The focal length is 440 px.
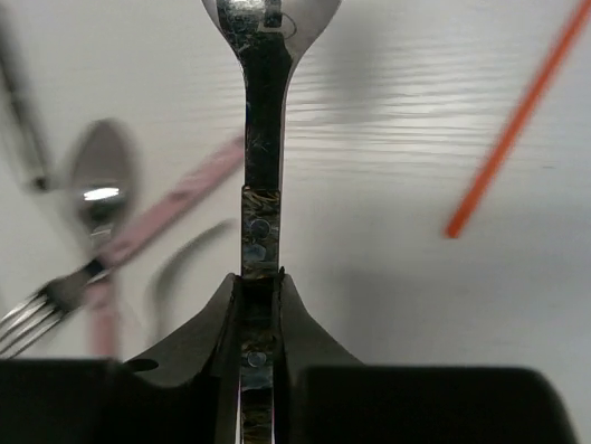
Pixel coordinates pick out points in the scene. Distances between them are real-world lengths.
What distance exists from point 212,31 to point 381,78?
87 mm

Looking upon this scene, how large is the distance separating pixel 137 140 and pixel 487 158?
17.7cm

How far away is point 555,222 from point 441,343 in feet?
0.251

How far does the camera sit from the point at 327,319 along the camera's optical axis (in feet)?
0.744

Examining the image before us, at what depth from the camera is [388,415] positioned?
3.1 centimetres

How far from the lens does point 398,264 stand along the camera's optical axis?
215 mm

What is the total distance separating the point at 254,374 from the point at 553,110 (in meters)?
0.169

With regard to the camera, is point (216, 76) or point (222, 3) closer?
point (222, 3)

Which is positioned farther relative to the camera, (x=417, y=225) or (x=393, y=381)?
(x=417, y=225)

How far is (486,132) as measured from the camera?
0.652 feet

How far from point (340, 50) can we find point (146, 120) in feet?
0.351

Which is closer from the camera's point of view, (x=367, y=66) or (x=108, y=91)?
(x=367, y=66)

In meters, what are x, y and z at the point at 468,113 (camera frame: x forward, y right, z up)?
(0.199, 0.077, 0.048)

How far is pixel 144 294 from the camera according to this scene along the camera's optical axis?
0.249 m

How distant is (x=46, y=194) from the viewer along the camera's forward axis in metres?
0.254

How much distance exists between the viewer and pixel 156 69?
228mm

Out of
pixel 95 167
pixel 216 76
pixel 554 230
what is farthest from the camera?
pixel 95 167

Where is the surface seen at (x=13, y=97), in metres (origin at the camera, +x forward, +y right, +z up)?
(0.250, -0.165, 0.073)

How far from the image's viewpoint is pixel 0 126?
0.834 feet

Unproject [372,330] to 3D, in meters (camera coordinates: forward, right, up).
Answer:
(0.223, 0.039, -0.055)

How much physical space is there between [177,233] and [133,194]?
3.3 cm

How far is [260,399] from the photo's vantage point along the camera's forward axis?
11.7cm

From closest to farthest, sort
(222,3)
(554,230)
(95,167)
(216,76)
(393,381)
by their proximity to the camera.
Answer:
1. (393,381)
2. (222,3)
3. (554,230)
4. (216,76)
5. (95,167)
